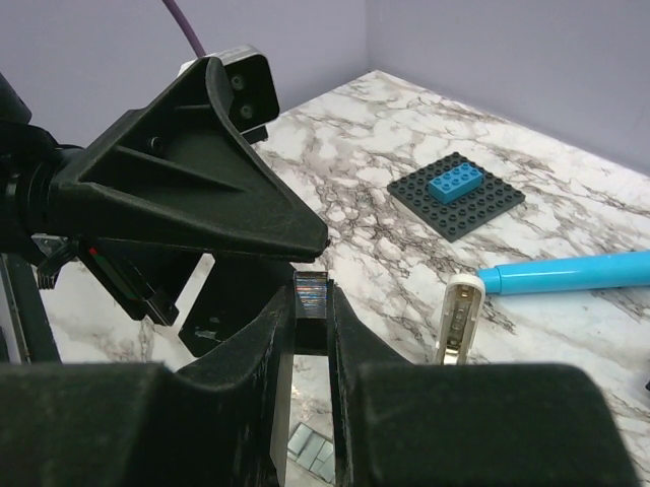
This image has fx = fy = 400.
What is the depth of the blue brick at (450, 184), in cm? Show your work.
Real size ~ 7.0 cm
Edge pixels: (430, 195), (479, 171)
Apparent size = sqrt((479 - 430)**2 + (195 - 171)**2) = 55 px
Distance from the camera = focal length * real size / apparent size = 400 * 7.0 / 55 = 50.9 cm
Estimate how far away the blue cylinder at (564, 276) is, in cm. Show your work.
Real size ~ 3.2 cm
Edge pixels: (563, 259), (565, 290)
Apparent size = sqrt((565 - 563)**2 + (290 - 259)**2) = 31 px
Distance from the camera = focal length * real size / apparent size = 400 * 3.2 / 31 = 41.3 cm
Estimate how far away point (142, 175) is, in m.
0.139
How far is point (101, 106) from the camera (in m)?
0.583
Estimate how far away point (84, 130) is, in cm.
58.5
